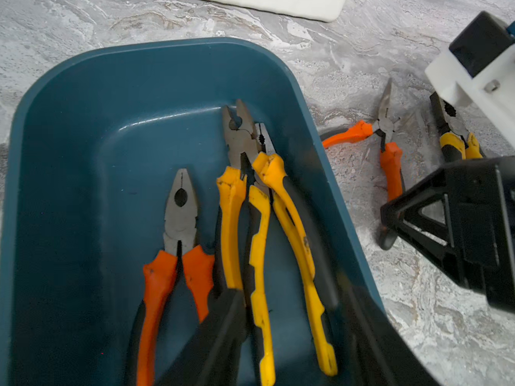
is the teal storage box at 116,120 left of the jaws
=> Yes
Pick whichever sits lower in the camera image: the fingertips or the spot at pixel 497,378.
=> In the camera image, the spot at pixel 497,378 appears lower than the fingertips.
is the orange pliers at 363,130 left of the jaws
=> No
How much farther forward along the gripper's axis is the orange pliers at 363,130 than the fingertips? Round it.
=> For the fingertips to be even with the orange pliers at 363,130, the arm must advance 0.17 m.
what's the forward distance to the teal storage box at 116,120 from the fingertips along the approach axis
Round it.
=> The gripper's remaining advance to be level with the teal storage box at 116,120 is 0.13 m.
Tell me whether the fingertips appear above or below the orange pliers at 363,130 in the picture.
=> The fingertips appear below the orange pliers at 363,130 in the picture.
